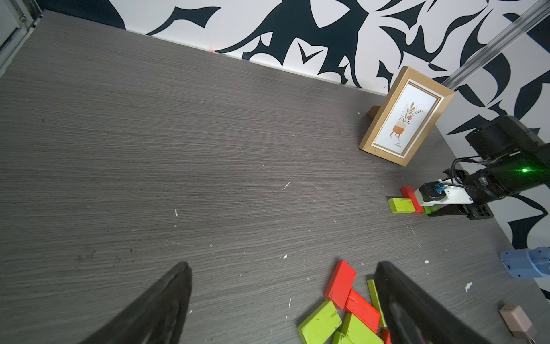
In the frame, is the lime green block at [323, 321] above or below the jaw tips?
below

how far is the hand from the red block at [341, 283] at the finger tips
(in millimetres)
259 mm

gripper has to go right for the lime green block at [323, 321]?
yes

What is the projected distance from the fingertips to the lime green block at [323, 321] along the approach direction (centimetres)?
8.4 cm

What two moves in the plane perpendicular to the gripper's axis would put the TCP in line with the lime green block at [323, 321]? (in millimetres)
right by 61 mm / down by 215 mm

